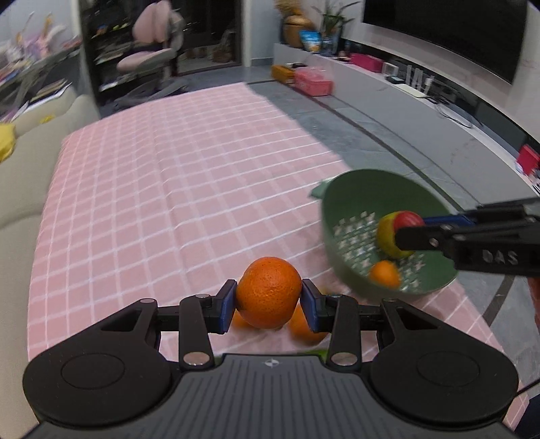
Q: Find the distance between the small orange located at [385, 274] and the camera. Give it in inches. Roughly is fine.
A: 11 inches.
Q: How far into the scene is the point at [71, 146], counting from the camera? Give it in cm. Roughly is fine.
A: 54 centimeters.
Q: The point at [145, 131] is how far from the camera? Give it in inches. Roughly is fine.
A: 22 inches.
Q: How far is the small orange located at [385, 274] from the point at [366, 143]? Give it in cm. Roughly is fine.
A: 128 centimeters.
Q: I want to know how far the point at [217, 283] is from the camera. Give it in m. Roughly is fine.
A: 0.30 meters.
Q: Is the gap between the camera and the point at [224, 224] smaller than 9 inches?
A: No.
